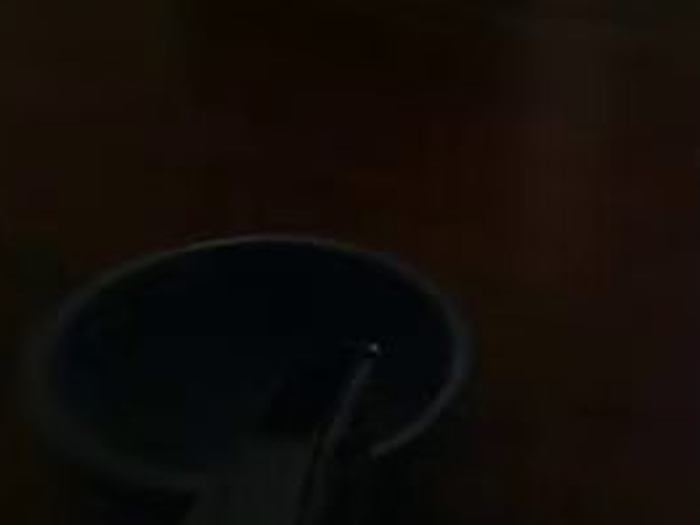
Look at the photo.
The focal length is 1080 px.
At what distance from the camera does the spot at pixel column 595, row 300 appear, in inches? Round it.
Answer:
About 15 in
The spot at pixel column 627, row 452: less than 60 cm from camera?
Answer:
Yes
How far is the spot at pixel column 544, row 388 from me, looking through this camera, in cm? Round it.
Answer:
About 33 cm
